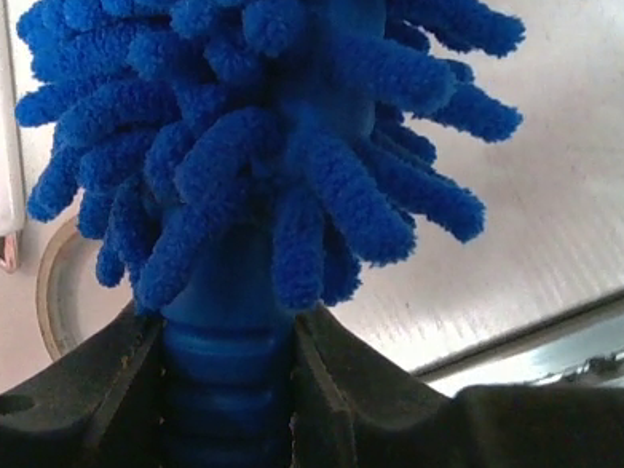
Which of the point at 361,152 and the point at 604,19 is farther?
the point at 604,19

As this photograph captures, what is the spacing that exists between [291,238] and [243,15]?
0.111 ft

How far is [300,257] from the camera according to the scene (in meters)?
0.095

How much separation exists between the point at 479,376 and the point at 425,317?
25mm

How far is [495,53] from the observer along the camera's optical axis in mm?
104

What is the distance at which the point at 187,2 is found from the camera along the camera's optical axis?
0.302ft

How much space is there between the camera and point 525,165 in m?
0.196

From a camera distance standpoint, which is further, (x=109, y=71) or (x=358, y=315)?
(x=358, y=315)

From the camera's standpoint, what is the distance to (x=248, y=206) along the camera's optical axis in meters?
0.098

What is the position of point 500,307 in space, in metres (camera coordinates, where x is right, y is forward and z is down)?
(0.058, 0.206, 0.023)

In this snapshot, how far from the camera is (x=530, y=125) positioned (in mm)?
193

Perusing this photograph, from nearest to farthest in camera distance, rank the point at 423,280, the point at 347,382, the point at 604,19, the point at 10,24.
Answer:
1. the point at 347,382
2. the point at 604,19
3. the point at 423,280
4. the point at 10,24

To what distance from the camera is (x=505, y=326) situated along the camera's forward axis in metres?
0.207

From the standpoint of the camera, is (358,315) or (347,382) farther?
(358,315)

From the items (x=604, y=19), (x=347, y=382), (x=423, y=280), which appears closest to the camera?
(x=347, y=382)

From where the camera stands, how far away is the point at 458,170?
0.665ft

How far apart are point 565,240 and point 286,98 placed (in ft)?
0.423

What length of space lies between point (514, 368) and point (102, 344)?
0.486ft

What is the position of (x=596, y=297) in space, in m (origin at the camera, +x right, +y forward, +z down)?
(0.083, 0.196, 0.019)

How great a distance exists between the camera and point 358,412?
7.3 centimetres

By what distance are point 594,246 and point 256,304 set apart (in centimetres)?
12.6

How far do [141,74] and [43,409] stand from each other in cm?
5.3

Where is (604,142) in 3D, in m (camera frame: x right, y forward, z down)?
(0.082, 0.188, -0.026)
